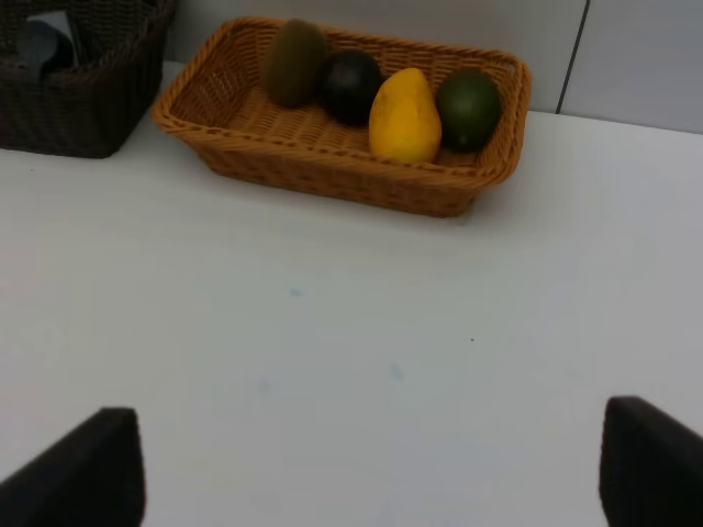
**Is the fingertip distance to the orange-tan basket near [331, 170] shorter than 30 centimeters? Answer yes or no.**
No

